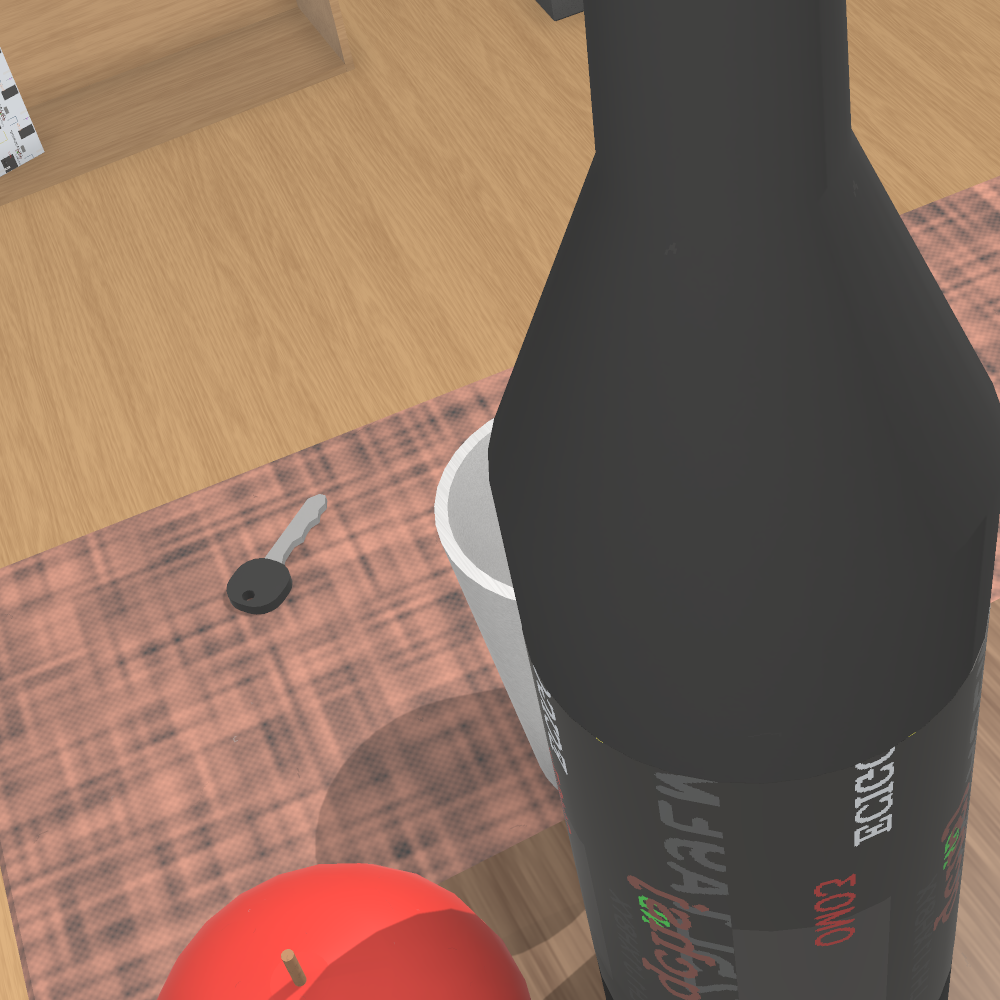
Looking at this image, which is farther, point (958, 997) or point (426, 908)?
point (958, 997)

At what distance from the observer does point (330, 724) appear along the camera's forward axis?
1.476 feet

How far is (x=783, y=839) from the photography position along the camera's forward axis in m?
0.254

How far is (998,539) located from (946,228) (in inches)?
5.53

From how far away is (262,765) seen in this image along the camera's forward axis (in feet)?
1.457

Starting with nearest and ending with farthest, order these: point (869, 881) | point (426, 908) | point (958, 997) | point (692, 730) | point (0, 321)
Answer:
point (692, 730) → point (869, 881) → point (426, 908) → point (958, 997) → point (0, 321)

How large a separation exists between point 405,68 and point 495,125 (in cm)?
18.2

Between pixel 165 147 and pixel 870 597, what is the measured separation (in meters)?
1.825

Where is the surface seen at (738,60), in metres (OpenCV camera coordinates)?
(0.026, -0.048, 0.179)

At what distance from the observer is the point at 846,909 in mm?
273

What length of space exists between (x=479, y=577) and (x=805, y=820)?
11.8 cm

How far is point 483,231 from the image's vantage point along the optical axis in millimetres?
1729

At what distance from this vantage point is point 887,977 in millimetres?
298

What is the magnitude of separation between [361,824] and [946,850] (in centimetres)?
18.4

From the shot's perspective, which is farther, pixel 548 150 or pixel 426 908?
pixel 548 150

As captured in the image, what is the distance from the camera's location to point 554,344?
21.9cm

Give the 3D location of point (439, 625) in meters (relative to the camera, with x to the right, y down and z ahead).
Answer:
(-0.017, 0.036, 0.468)

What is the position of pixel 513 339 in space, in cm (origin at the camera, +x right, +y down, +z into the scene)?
(1.3, -15.8, 160.3)

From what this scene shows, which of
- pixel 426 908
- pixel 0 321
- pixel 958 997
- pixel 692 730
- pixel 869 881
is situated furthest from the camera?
pixel 0 321

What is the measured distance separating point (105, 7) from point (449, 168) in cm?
50.9

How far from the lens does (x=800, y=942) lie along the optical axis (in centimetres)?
27.8

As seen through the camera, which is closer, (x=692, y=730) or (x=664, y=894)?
(x=692, y=730)

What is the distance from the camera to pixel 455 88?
1.924 m
